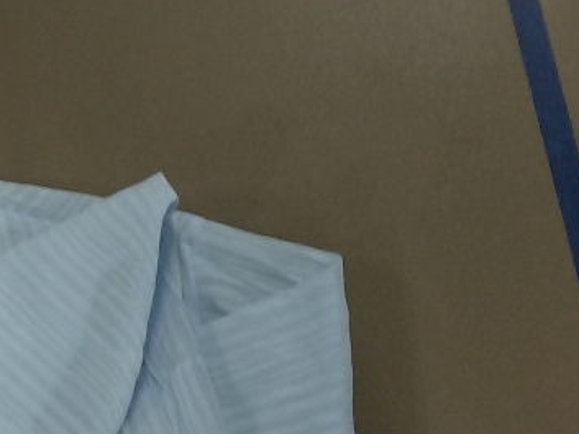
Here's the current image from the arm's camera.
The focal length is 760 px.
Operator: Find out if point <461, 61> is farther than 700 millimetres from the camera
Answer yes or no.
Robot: no
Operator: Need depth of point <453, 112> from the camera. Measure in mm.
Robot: Close to 271 millimetres.
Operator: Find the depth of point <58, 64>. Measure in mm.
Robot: Approximately 283 millimetres.
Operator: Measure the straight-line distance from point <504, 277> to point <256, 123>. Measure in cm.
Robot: 9.9 centimetres
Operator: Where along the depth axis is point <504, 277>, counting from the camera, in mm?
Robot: About 265 millimetres from the camera.
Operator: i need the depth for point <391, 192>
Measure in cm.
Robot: 27.0 centimetres.
